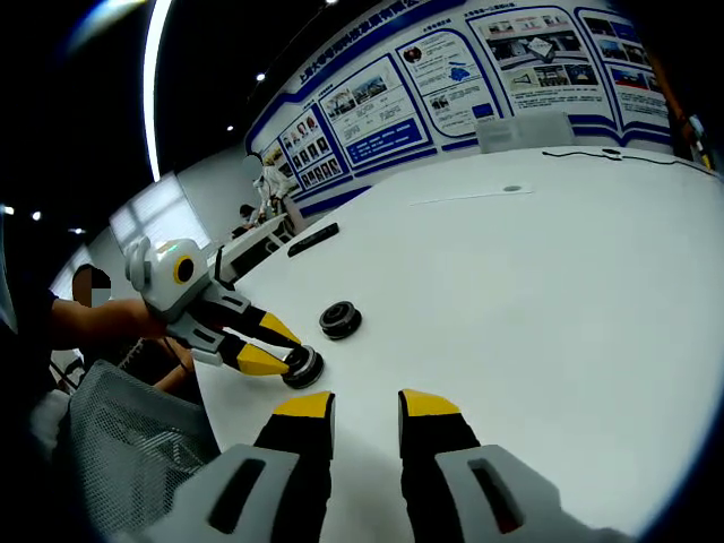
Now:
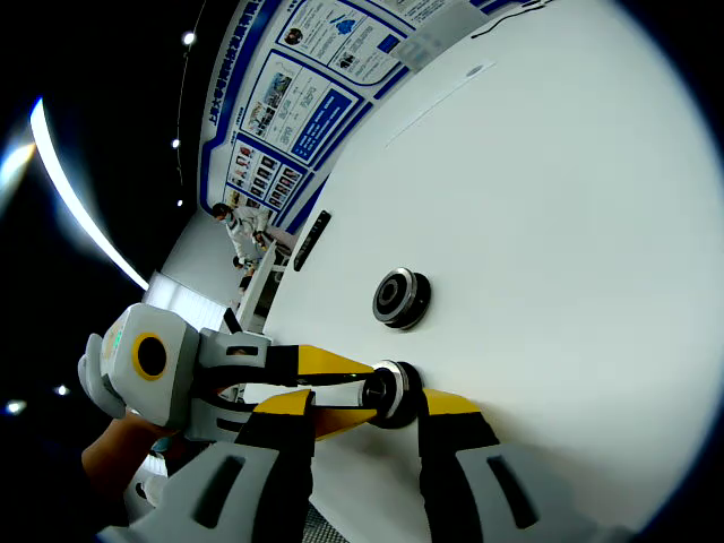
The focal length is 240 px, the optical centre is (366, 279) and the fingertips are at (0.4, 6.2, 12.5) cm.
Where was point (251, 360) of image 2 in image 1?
[236, 307]
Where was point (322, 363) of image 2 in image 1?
[274, 325]
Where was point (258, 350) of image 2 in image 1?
[242, 304]
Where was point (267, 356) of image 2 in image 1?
[245, 309]
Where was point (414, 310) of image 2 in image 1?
[342, 330]
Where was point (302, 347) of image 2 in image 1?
[268, 313]
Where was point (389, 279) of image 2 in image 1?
[339, 305]
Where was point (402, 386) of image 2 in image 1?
[309, 363]
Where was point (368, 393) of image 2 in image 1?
[290, 357]
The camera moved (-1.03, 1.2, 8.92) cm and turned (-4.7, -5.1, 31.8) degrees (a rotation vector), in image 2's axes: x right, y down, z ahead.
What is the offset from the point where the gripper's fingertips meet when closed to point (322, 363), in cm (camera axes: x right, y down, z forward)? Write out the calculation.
Match in image 1: (274, 325)
Lens distortion: too large to triangulate
Depth by eye: about 13.7 cm
Right of the camera: about -2.6 cm
Down from the camera: about 5.1 cm
From the fingertips = (right, down, depth) - fingertips = (-2.6, 5.1, 13.7) - (0.4, 6.2, 12.5) = (-3.0, -1.1, 1.2) cm
Between the fingers? maybe
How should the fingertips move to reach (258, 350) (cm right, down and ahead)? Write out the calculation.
Match in image 1: (242, 304)
Lens distortion: too large to triangulate
Depth by eye: about 14.3 cm
Right of the camera: about -7.2 cm
Down from the camera: about 4.7 cm
From the fingertips = (right, down, depth) - fingertips = (-7.2, 4.7, 14.3) - (0.4, 6.2, 12.5) = (-7.6, -1.5, 1.8) cm
Between the fingers? no
